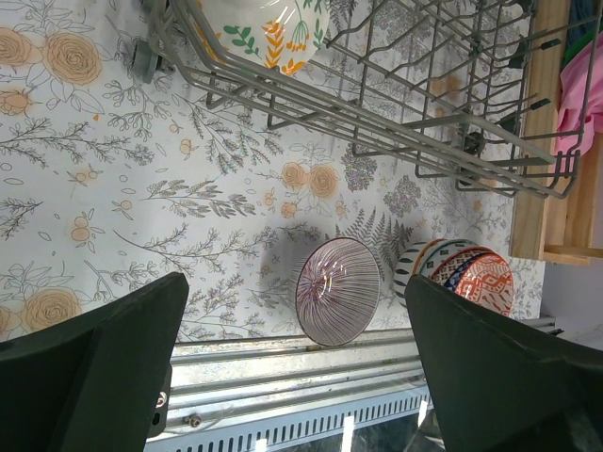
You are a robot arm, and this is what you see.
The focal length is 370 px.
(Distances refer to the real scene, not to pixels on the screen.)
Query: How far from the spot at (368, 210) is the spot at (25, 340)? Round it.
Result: 42 cm.
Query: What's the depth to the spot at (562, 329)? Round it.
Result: 80 cm.
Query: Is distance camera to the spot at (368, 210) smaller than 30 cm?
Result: No.
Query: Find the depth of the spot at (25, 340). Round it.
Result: 8 cm.
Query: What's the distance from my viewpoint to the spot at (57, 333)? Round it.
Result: 8 cm.
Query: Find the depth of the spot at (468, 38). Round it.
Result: 51 cm.
